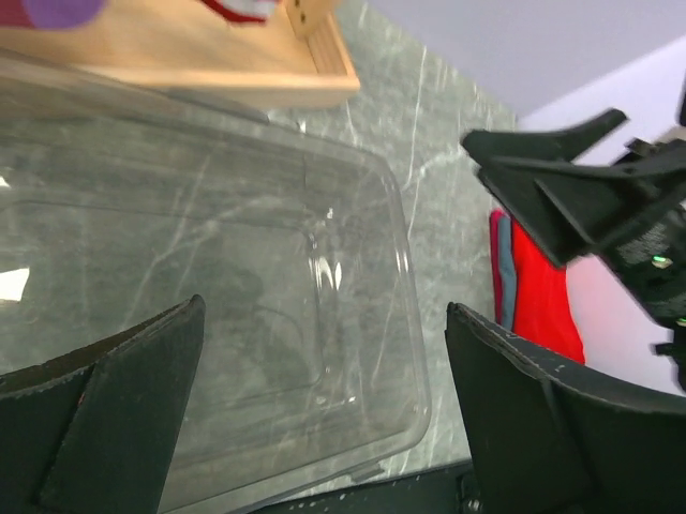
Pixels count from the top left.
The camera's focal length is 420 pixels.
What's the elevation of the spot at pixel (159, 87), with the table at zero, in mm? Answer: 51 millimeters.
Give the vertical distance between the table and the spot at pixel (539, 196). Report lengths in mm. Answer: 284 millimeters.
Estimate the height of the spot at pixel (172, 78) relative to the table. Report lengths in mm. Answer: 55 millimeters.
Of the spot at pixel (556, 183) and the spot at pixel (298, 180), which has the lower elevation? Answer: The spot at pixel (298, 180).
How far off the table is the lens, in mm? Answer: 383 millimeters.
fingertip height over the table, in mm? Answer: 265 millimeters.
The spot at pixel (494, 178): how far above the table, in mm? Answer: 269 millimeters.
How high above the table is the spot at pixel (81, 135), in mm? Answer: 0 millimeters.
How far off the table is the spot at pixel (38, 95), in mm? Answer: 38 millimeters.
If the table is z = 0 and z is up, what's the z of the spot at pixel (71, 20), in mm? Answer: 161 millimeters.
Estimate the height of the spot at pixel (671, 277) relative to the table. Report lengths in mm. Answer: 315 millimeters.
